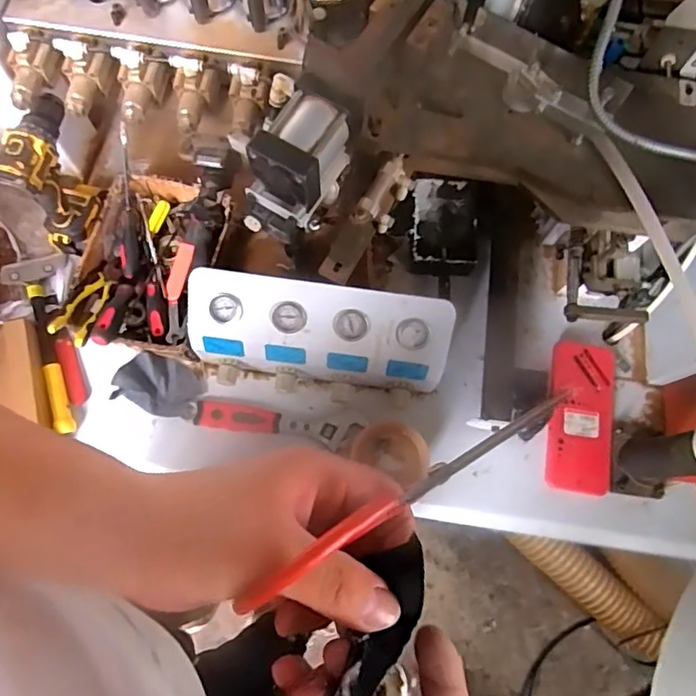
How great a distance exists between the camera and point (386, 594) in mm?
244

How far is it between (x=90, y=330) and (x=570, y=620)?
1.21 m

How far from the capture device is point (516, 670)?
1256mm

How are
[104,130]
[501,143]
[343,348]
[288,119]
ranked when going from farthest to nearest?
[104,130]
[343,348]
[501,143]
[288,119]

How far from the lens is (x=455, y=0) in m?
0.64

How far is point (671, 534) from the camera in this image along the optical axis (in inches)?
32.29

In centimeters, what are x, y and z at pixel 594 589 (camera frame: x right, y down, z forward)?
(55.6, 54.4, 124.3)

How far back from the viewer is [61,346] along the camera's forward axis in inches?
34.39

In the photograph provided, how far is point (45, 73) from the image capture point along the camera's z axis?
2.338ft

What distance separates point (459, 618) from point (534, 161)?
3.475ft

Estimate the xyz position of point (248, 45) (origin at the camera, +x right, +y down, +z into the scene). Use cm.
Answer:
(-12.6, -38.4, 69.6)

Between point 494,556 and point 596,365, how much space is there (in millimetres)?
633

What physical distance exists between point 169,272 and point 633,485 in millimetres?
792

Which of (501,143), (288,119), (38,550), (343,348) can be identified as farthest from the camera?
(343,348)

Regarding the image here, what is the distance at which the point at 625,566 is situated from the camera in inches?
47.67

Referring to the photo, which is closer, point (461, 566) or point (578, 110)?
point (578, 110)

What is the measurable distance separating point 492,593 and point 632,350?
2.309ft

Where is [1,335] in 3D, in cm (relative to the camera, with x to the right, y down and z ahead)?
(-54.6, -2.0, 86.9)

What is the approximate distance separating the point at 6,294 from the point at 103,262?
16.5 centimetres

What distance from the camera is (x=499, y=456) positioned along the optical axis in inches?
33.80

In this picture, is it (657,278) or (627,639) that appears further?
(627,639)

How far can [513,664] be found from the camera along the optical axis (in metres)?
1.26

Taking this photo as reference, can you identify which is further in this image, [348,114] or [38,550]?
[348,114]
